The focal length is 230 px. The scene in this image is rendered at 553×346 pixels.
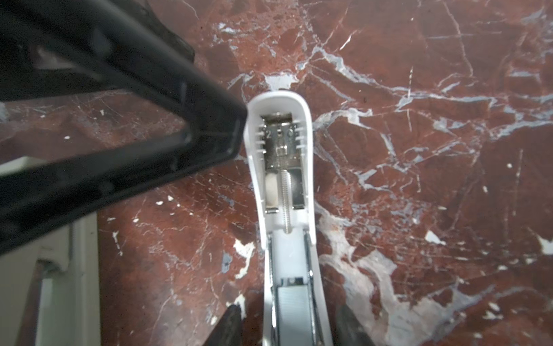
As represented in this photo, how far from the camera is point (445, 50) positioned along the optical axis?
0.473ft

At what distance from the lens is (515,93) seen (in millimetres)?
126

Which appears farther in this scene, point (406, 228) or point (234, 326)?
point (406, 228)

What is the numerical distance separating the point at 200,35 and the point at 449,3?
177mm

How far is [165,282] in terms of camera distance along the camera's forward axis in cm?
11.0

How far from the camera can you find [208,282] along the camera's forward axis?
10.7 centimetres

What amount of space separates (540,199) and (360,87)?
4.01 inches

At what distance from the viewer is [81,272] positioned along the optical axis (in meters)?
0.113

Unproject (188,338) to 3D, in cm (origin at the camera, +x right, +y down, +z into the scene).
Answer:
(-3.9, 6.8, 9.9)

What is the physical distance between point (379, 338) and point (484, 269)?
0.178 ft

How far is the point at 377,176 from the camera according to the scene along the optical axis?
11.8cm

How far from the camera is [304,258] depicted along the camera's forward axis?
93 mm

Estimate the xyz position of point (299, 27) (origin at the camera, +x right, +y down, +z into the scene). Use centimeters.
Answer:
(1.7, -9.7, 16.8)

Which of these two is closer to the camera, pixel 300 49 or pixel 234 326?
pixel 234 326

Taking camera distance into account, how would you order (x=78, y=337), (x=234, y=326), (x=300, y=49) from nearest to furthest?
(x=234, y=326), (x=78, y=337), (x=300, y=49)

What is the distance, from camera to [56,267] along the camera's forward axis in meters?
0.108

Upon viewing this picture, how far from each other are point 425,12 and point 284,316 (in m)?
0.198

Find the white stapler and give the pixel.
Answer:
(284, 177)
